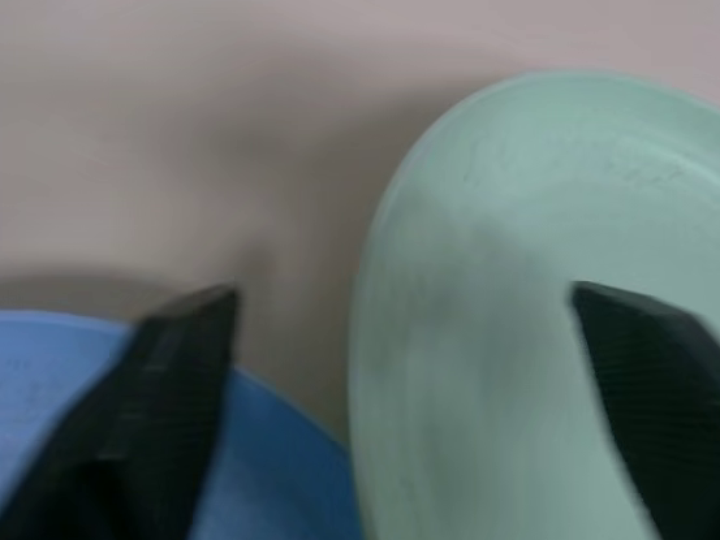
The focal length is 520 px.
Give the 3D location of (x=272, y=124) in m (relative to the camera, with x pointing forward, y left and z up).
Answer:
(0.157, 0.027, 0.045)

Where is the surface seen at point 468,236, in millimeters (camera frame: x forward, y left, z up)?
(140, -29, 9)

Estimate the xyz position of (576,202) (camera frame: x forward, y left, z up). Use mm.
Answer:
(161, -68, 22)

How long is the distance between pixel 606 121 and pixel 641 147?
17 millimetres

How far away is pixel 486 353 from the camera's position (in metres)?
0.128

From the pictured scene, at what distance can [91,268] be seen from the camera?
127mm

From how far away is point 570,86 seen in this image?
155 millimetres

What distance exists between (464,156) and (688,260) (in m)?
0.090

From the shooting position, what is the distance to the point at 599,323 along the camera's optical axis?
0.308ft

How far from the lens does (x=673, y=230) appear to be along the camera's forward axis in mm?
172

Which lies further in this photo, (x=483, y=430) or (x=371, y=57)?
(x=371, y=57)

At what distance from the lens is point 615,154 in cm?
16.6

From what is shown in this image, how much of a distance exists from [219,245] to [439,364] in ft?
0.217

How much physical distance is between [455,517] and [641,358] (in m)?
0.056

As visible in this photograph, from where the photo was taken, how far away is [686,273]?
16.9 cm

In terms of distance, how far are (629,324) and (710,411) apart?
0.019 metres

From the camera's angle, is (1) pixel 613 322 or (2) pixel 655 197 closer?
(1) pixel 613 322

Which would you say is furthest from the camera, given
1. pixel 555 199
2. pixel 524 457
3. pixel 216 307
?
pixel 555 199

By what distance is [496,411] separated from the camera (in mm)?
123

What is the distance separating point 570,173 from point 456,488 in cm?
10.2

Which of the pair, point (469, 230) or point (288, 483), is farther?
point (469, 230)

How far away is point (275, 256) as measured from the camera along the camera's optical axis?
141 millimetres

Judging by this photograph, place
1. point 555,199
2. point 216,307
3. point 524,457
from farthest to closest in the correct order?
1. point 555,199
2. point 524,457
3. point 216,307
